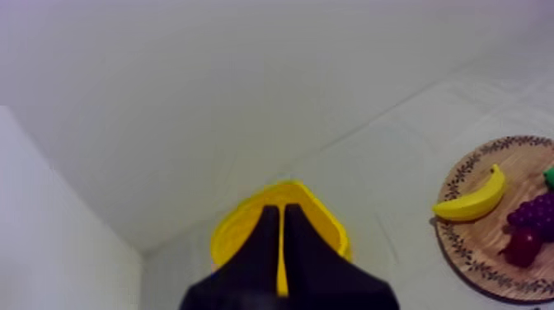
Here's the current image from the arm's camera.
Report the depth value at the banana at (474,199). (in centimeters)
42.8 cm from the camera.
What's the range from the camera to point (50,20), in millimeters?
The depth is 482 mm.
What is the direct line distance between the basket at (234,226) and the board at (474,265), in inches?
About 16.0 in.
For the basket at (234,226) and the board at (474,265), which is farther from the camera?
Probably the basket.
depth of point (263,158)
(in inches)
Maybe 29.2 in.
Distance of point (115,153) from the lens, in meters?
Depth: 0.646 m.
